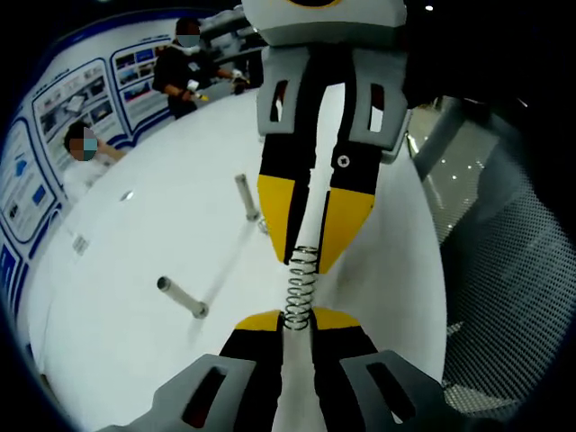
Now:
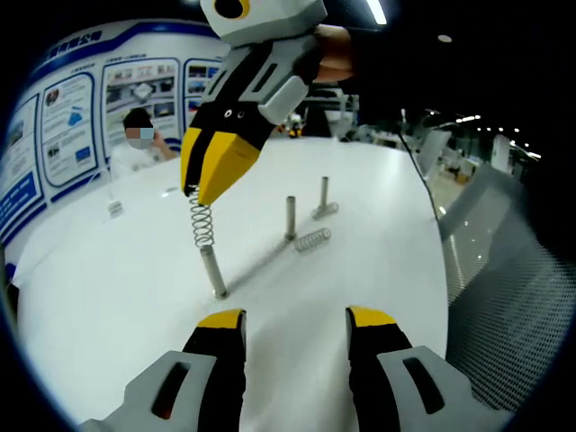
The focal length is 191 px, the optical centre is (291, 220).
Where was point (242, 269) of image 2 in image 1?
[212, 272]
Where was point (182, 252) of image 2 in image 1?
[150, 270]
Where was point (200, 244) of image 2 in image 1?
[164, 255]
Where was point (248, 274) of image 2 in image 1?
[220, 276]
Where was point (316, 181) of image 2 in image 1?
hidden
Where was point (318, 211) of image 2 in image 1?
hidden
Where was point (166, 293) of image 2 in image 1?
[153, 324]
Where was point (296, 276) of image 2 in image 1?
[270, 266]
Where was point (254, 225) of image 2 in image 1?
[212, 212]
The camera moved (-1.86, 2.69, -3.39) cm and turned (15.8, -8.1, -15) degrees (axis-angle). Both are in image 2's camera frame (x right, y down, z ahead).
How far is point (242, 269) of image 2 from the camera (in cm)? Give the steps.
Match in image 1: (212, 272)
Lens distortion: too large to triangulate
Estimated depth: about 20.4 cm
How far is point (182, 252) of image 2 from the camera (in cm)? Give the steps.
Match in image 1: (150, 270)
Lens distortion: too large to triangulate
Estimated depth: about 22.2 cm
